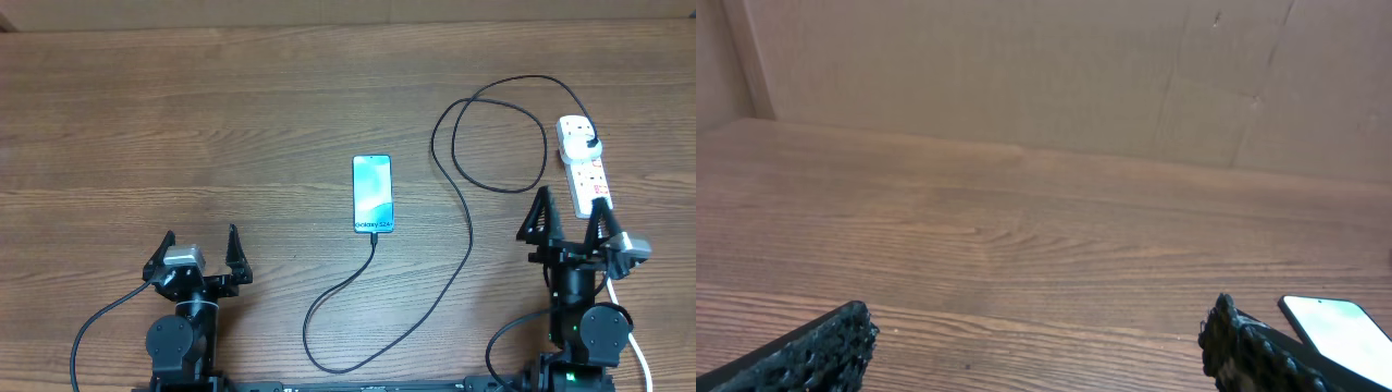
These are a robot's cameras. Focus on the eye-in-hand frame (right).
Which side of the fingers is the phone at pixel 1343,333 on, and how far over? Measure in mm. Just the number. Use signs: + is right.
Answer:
262
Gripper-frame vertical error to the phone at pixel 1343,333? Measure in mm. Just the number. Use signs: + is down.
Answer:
171
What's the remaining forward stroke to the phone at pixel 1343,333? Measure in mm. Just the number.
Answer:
152
